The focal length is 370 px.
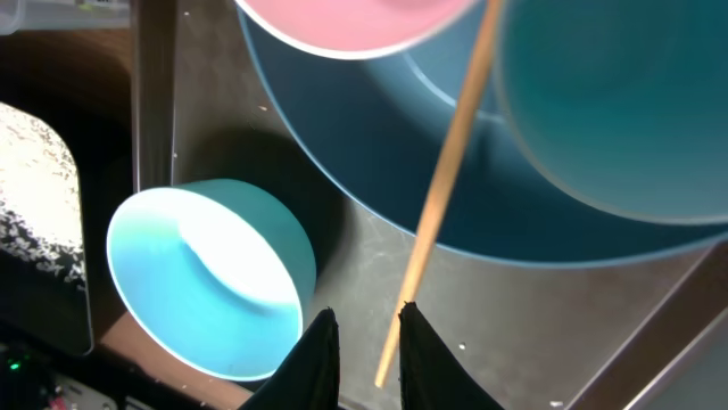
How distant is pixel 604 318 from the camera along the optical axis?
183mm

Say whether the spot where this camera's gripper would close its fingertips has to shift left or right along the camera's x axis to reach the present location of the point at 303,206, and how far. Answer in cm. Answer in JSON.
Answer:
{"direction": "left", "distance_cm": 3.2}

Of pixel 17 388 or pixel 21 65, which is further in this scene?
pixel 17 388

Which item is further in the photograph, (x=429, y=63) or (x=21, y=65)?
(x=21, y=65)

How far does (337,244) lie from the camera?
0.21 m

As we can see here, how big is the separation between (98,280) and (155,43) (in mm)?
158

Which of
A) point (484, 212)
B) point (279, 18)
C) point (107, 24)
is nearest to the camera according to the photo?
point (279, 18)

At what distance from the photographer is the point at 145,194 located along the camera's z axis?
178 millimetres

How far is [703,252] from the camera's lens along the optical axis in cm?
15.8

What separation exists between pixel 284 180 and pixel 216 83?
6.2 cm

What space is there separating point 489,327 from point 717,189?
14.5 cm

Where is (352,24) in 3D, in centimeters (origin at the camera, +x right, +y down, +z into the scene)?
(-0.2, -4.2, 8.6)

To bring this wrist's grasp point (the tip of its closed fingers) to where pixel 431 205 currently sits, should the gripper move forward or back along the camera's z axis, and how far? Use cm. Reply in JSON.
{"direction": "forward", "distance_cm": 3.7}

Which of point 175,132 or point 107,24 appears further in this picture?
point 175,132

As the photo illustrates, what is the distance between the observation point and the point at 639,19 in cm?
13.2

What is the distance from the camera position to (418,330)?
0.08m

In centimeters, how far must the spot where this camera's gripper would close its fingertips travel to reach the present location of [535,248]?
7.7

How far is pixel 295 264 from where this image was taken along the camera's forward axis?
183 mm

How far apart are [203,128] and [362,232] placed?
0.11 metres

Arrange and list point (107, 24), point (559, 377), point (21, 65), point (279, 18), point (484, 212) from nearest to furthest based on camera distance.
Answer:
1. point (279, 18)
2. point (484, 212)
3. point (107, 24)
4. point (559, 377)
5. point (21, 65)

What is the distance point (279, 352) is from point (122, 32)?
7.80 inches

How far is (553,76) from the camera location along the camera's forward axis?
142 millimetres

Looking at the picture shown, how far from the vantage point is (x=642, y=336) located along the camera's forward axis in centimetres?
18.0

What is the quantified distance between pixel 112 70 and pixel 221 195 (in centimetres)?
11.3

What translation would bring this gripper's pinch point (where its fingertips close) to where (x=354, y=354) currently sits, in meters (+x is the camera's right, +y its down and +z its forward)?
(-0.004, 0.065, 0.148)

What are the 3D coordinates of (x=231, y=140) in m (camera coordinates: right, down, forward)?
(-0.072, -0.035, 0.206)

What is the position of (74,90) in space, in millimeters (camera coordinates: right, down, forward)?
(-178, -70, 228)
